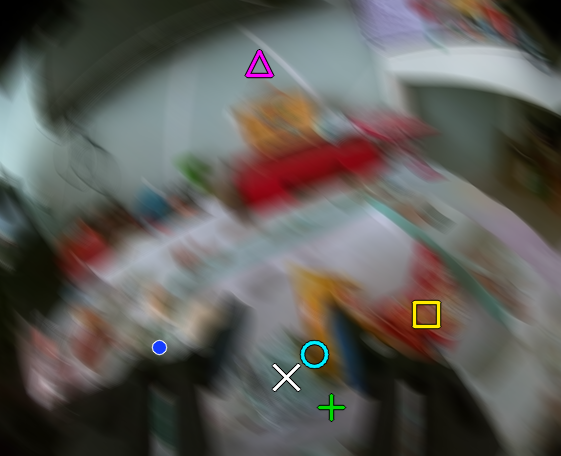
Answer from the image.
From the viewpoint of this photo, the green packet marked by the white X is 0.135 meters away.
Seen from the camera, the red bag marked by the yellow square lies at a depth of 0.112 meters.
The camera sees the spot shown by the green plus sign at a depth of 0.128 meters.
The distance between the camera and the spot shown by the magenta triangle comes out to 0.463 meters.
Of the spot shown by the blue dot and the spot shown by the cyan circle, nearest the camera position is the spot shown by the cyan circle.
